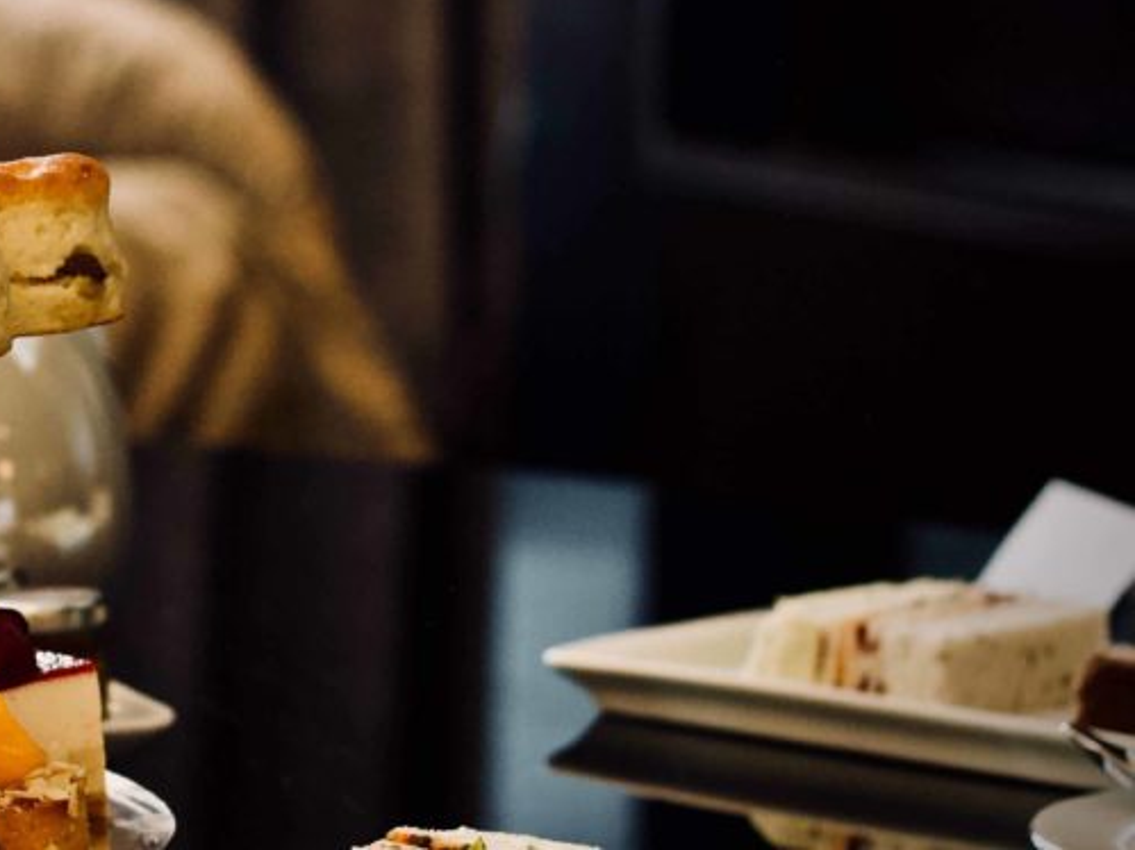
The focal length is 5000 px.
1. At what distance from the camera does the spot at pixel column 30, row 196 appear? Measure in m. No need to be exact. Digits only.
1.2
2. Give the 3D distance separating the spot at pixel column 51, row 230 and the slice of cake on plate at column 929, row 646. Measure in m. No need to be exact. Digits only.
0.4
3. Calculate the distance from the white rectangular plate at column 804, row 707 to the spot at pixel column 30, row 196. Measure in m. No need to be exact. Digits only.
0.4
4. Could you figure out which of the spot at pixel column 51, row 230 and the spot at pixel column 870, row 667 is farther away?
spot at pixel column 870, row 667
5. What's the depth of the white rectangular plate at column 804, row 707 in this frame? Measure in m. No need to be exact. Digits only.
1.4
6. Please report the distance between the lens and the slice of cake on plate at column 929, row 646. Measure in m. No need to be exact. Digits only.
1.4
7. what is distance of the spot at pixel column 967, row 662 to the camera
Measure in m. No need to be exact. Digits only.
1.4
